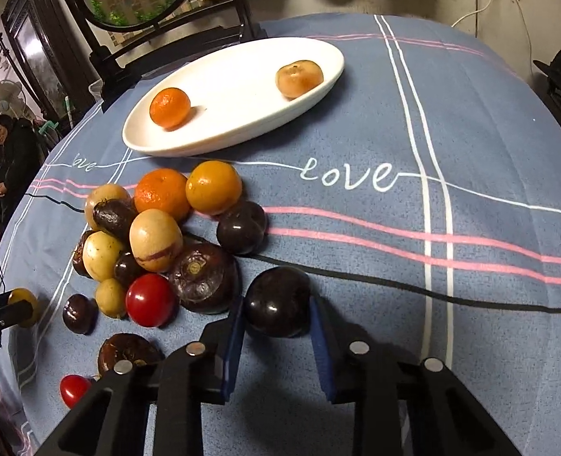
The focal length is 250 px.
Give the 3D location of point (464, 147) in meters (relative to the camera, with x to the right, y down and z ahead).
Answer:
(0.138, -0.062, 0.143)

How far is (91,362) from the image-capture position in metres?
0.127

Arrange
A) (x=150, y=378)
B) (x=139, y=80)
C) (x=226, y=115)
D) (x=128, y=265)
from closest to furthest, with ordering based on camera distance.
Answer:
(x=150, y=378) → (x=128, y=265) → (x=226, y=115) → (x=139, y=80)

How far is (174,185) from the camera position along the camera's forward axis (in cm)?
16.2

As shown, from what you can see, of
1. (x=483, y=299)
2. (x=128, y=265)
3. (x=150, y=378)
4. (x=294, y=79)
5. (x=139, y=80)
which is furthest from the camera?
(x=139, y=80)

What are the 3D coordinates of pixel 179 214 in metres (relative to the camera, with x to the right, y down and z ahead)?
(-0.070, -0.010, 0.165)

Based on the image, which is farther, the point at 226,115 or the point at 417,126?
the point at 226,115

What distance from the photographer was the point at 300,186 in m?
0.165

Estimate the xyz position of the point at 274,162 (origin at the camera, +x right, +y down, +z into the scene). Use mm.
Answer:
(-5, -49, 183)

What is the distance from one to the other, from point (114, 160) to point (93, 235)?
6.32 inches

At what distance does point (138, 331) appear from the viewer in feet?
0.450

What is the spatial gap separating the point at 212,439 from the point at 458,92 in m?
0.334

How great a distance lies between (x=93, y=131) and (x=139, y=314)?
434 millimetres

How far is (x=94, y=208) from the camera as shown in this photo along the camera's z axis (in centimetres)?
14.9

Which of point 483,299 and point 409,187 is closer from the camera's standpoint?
point 483,299

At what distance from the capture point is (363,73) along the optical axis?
219 mm

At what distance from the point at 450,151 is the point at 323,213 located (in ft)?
0.357

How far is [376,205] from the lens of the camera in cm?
14.2

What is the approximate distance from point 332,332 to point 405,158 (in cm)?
12.8

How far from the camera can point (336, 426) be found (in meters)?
0.086

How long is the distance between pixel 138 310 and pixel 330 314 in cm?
10.6

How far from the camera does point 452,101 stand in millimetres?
170

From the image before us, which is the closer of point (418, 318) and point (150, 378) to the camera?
point (150, 378)
